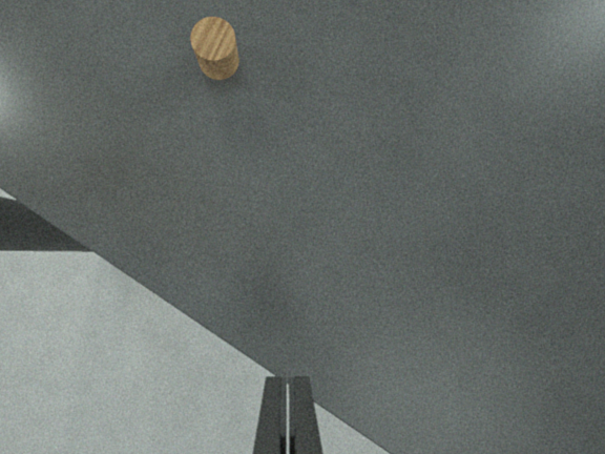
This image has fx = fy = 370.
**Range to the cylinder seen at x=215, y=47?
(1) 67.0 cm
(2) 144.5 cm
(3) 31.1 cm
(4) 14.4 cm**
(3)

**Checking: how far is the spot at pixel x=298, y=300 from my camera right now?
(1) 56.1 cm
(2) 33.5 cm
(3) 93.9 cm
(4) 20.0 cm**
(2)

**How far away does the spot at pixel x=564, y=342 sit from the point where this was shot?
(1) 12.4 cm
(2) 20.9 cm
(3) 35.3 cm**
(3)

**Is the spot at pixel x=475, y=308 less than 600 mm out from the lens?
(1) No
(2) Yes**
(2)

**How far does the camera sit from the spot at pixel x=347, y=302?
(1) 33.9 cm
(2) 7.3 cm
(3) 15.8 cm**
(1)

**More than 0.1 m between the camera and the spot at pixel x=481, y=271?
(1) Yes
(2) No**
(1)

